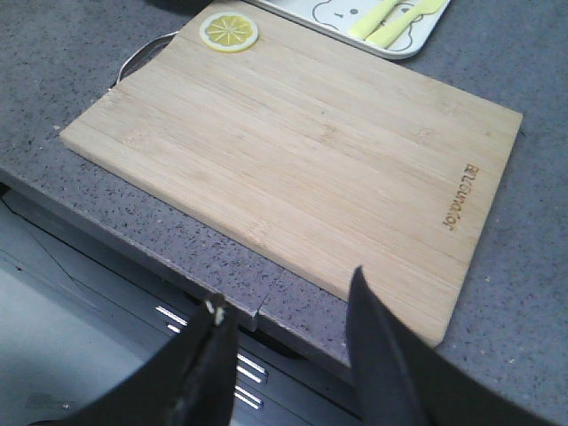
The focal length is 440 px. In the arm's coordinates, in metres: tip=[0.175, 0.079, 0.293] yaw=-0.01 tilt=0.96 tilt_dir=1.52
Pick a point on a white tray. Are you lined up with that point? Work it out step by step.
White tray: at (330, 17)
Going straight down, the gripper lands at: (277, 423)
Error right in the image ≈ 0.061 m
Error up in the image ≈ 0.401 m
Image right, in the arm's axes = (cos(yaw), sin(yaw)) = (cos(-0.01), sin(-0.01)) = (1.000, -0.010)
Image up, in the arm's axes = (-sin(yaw), cos(yaw)) = (0.010, 1.000)
Move = error right × image right + error up × image up = 0.061 × (1.000, -0.010) + 0.401 × (0.010, 1.000) = (0.065, 0.400) m
Target = tip + move = (0.175, 0.079) + (0.065, 0.400) = (0.240, 0.479) m
Distance to move = √(0.065² + 0.400²) = 0.405 m
Lined up (within 0.02 m)? 0.405 ≥ 0.02, so no
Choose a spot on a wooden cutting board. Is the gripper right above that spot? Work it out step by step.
Wooden cutting board: at (330, 157)
Going straight down, the gripper lands at: (277, 423)
Error right in the image ≈ 0.046 m
Error up in the image ≈ 0.196 m
Image right, in the arm's axes = (cos(yaw), sin(yaw)) = (cos(-0.01), sin(-0.01)) = (1.000, -0.010)
Image up, in the arm's axes = (-sin(yaw), cos(yaw)) = (0.010, 1.000)
Move = error right × image right + error up × image up = 0.046 × (1.000, -0.010) + 0.196 × (0.010, 1.000) = (0.048, 0.196) m
Target = tip + move = (0.175, 0.079) + (0.048, 0.196) = (0.223, 0.275) m
Distance to move = √(0.048² + 0.196²) = 0.202 m
Lined up (within 0.02 m)? 0.202 ≥ 0.02, so no
